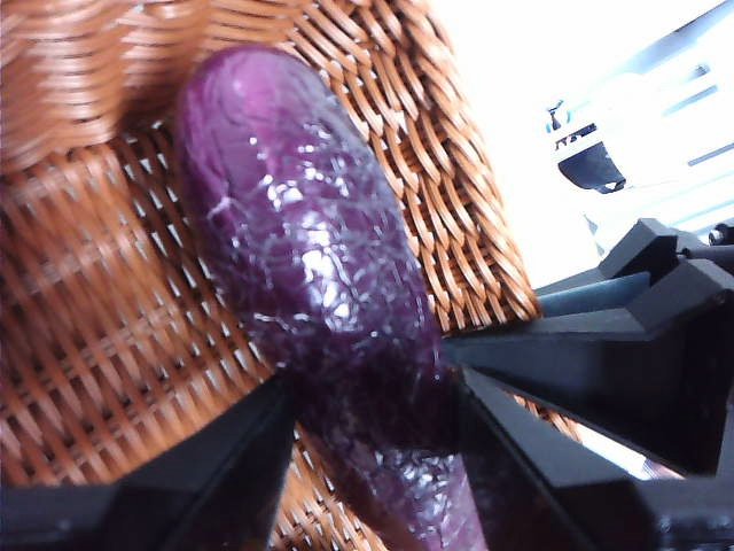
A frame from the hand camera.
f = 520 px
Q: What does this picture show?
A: A close-up of a shiny, wrinkled purple eggplant in a brown wicker basket, with the black fingers of a gripper around its lower part.
Q: the depth at the weave @ 103,333? Use a full sentence.
A: From where the picture was taken, the weave @ 103,333 is about 151mm away.
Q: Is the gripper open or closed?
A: It is partly open, with its fingers on either side of the eggplant.
Q: What is the distance between the camera and pixel 436,106? Use a full sentence.
A: From where the picture was taken, pixel 436,106 is about 171mm away.
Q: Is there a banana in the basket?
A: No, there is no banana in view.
Q: How far back from the lens is pixel 493,290? Tell me briefly.
A: Pixel 493,290 lies at roughly 181mm from the camera.
